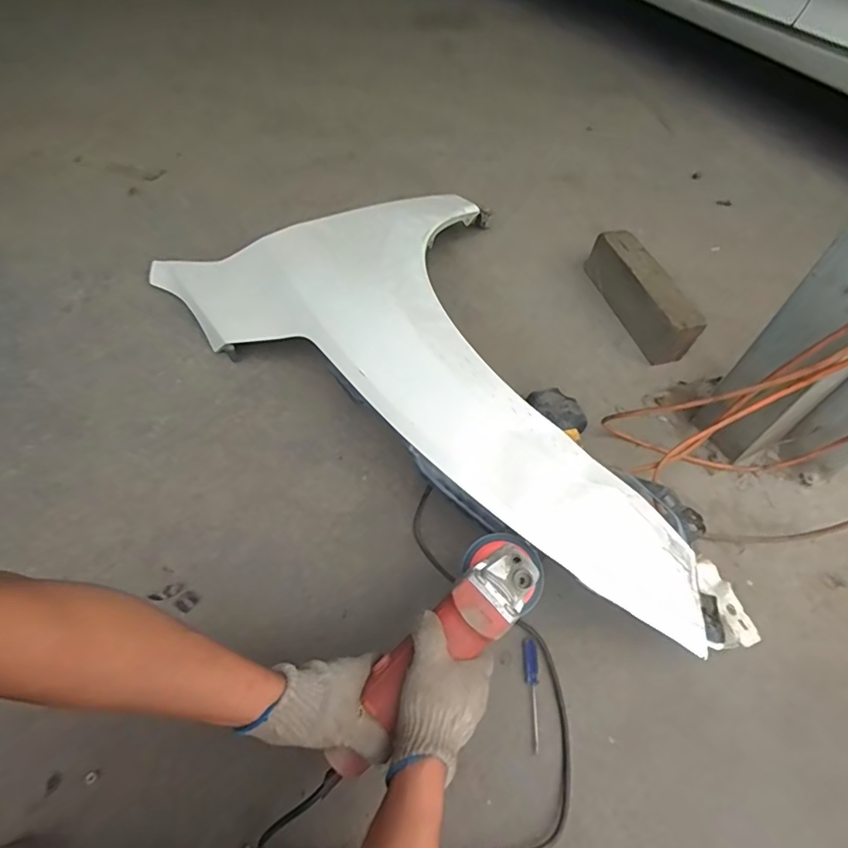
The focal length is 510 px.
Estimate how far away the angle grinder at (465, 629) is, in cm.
51.3
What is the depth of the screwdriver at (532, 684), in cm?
61.4
